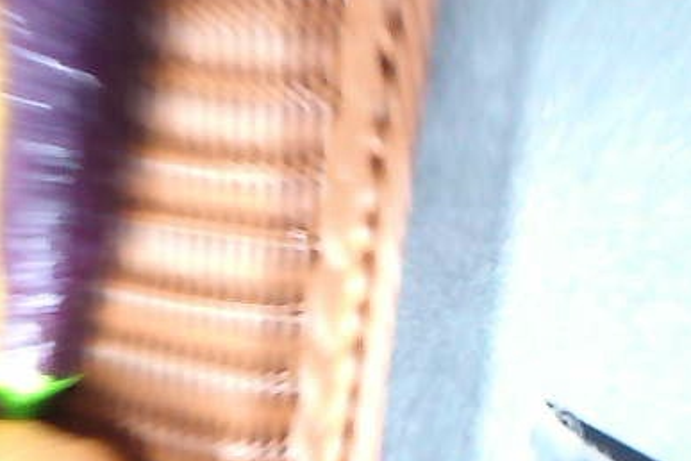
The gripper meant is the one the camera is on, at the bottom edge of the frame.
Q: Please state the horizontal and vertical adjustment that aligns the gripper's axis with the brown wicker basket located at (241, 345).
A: It's 0.9 cm left and 4.5 cm down in the gripper's frame.
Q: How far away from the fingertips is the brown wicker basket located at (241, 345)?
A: Estimated at 13.3 cm.
